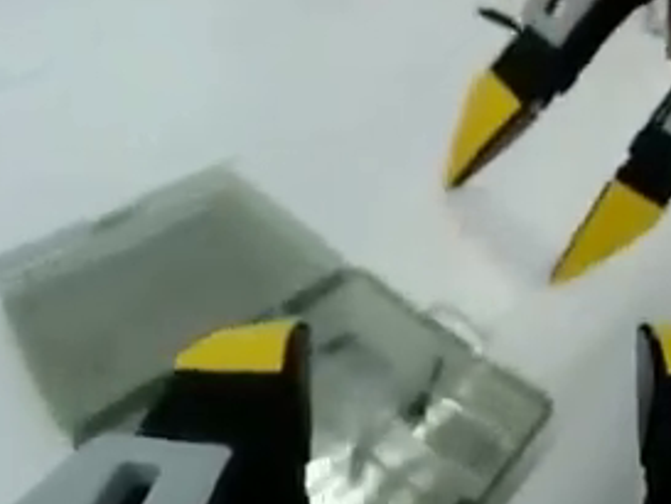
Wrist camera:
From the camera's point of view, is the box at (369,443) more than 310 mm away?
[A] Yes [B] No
B

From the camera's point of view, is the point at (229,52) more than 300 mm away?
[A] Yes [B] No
A

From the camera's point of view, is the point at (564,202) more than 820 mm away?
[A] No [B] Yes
A

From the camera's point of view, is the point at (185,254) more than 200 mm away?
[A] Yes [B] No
A

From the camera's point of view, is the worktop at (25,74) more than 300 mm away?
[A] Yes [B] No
A

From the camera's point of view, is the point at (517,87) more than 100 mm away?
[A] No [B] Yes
B

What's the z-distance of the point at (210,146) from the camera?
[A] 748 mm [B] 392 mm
B

